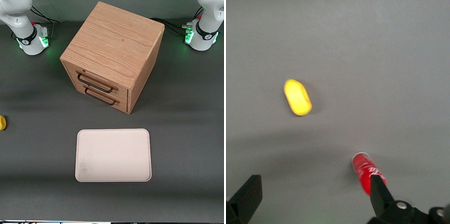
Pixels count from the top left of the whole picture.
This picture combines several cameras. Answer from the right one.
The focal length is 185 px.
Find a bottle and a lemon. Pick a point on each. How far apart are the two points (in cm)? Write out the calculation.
Bottle: pixel (366, 173), depth ≈ 39.4 cm
Lemon: pixel (297, 97), depth ≈ 38.6 cm
Offset across the image ≈ 21.7 cm
Depth offset = 39.4 − 38.6 = 0.8 cm
Straight-line distance = √(offset across the image² + depth offset²) = √(21.7² + 0.8²) = 21.7 cm
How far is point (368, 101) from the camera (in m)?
0.459
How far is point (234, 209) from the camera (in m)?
0.103
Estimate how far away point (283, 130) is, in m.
0.455
